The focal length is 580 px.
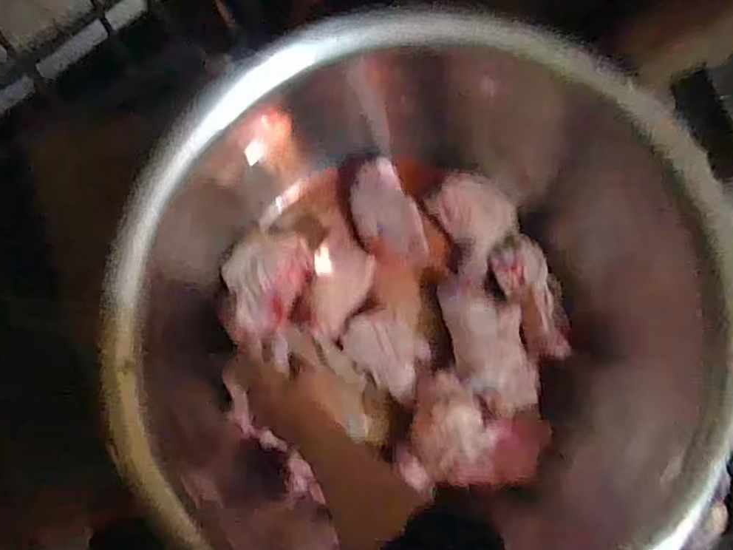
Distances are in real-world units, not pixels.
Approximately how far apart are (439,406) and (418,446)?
0.181 ft

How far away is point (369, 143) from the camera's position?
66.6 centimetres

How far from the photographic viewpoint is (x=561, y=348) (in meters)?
0.667

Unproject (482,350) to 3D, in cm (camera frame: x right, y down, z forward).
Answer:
(13.1, 8.6, 67.1)

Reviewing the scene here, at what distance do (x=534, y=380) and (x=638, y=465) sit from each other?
0.215 meters

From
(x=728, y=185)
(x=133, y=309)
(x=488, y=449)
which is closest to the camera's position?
(x=133, y=309)

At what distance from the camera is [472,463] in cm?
60.8

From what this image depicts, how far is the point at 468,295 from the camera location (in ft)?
2.233

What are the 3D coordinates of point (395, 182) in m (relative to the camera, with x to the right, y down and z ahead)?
(0.033, -0.107, 0.666)

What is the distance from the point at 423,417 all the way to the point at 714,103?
0.584 m

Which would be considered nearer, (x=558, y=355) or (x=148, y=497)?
(x=148, y=497)

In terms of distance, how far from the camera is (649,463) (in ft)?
2.451

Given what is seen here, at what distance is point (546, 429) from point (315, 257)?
32.9 centimetres

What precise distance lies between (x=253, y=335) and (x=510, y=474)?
1.023 feet

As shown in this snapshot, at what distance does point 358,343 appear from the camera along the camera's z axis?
2.175 ft

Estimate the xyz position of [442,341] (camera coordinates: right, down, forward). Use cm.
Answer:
(8.7, 7.7, 68.0)

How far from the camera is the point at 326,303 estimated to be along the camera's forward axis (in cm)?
64.6

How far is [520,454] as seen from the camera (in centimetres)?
64.2

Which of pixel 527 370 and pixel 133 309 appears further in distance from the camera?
pixel 527 370

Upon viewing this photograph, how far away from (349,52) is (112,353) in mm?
341

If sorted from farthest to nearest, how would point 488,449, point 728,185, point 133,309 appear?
1. point 728,185
2. point 488,449
3. point 133,309

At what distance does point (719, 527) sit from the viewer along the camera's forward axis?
0.981m

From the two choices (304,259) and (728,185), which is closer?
(304,259)
